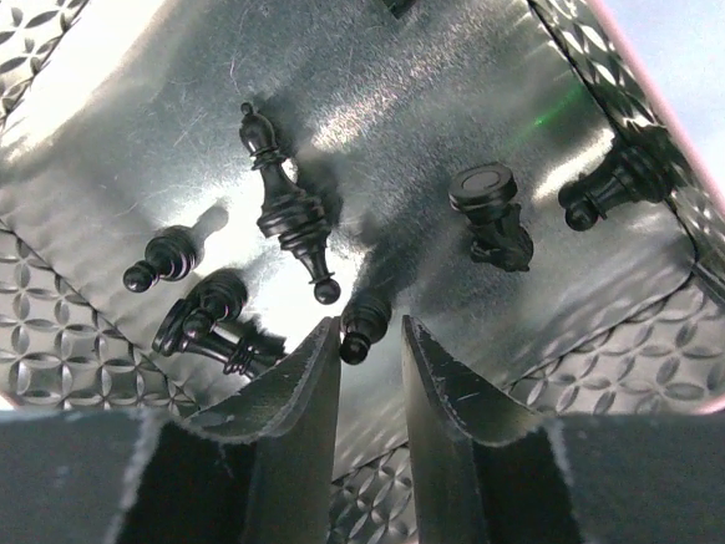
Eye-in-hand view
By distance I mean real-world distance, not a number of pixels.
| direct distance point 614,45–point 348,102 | 7.3cm |
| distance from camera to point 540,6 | 11.3cm |
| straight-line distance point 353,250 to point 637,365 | 8.6cm |
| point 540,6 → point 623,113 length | 3.2cm |
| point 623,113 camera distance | 10.8cm |
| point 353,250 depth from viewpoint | 15.3cm |
